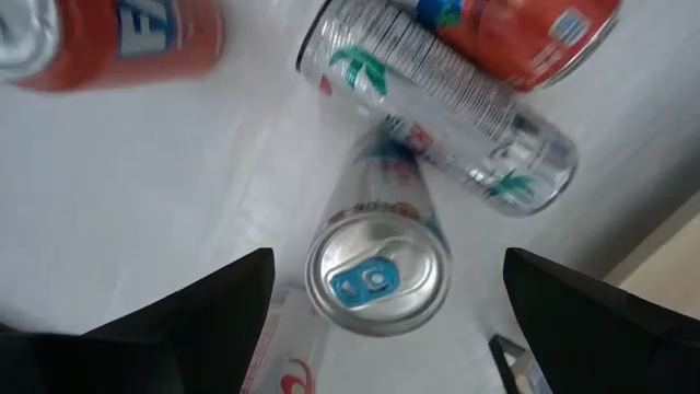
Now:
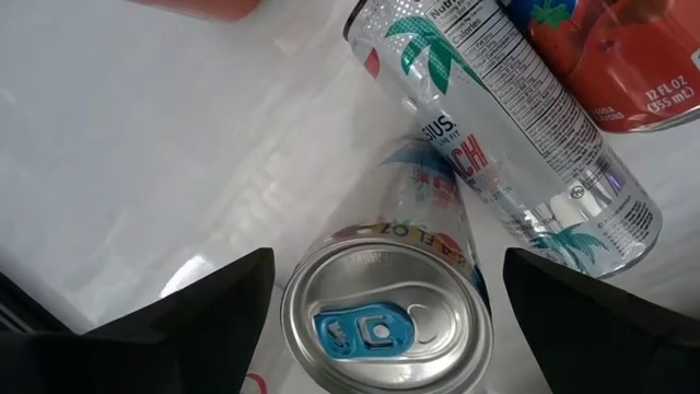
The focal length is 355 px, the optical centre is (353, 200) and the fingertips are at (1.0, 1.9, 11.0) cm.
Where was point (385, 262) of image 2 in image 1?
[369, 230]
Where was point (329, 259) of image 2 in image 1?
[330, 238]
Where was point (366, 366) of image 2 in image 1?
[374, 306]
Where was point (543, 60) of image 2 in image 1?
[455, 50]
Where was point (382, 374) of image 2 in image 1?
[386, 309]
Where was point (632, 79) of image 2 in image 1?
[520, 52]
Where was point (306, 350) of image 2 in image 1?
[331, 308]
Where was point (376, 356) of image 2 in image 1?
[379, 297]
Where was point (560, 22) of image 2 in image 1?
[457, 22]
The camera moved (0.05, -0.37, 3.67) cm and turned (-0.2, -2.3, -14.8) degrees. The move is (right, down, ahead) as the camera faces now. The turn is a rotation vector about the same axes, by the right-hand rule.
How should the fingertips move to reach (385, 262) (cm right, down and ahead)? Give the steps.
Same point in image 1: (369, 230)
Lens distortion: small
Corrected for the turn = (369, 230) rotated by (0.2, 2.3, 14.8) degrees = (375, 234)
Disparity in y = 234 - 262 = -28 px
Pixels from centre = 234 - 200 = 34 px
Depth = (focal length · move down - pixels from centre · move ahead) / disparity = (355 · (-0.37) - 34 · 3.67) / (-28) = (-131.35 - 124.78) / (-28) = -256.13 / (-28) = 9.1 cm
Right of the camera = (x - centre x) · depth / focal length = (385 - 353) · 9.1 / 355 = 0.8 cm
Down from the camera = (y - centre y) · depth / focal length = (262 - 200) · 9.1 / 355 = 1.6 cm
From the fingertips = (right, down, depth) - fingertips = (0.8, 1.6, 9.1) - (1.0, 1.9, 11.0) = (-0.2, -0.3, -1.9) cm
Between the fingers? yes
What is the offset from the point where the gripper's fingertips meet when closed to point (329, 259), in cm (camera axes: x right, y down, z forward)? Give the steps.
Same point in image 1: (330, 238)
Lens distortion: small
Corrected for the turn = (330, 238) rotated by (0.2, 2.3, 14.8) degrees = (335, 231)
Disparity in y = 231 - 259 = -28 px
Pixels from centre = 231 - 200 = 31 px
Depth = (focal length · move down - pixels from centre · move ahead) / disparity = (355 · (-0.37) - 31 · 3.67) / (-28) = (-131.35 - 113.77) / (-28) = -245.12 / (-28) = 8.8 cm
Right of the camera = (x - centre x) · depth / focal length = (329 - 353) · 8.8 / 355 = -0.6 cm
Down from the camera = (y - centre y) · depth / focal length = (259 - 200) · 8.8 / 355 = 1.5 cm
From the fingertips = (right, down, depth) - fingertips = (-0.6, 1.5, 8.8) - (1.0, 1.9, 11.0) = (-1.6, -0.4, -2.2) cm
Between the fingers? maybe
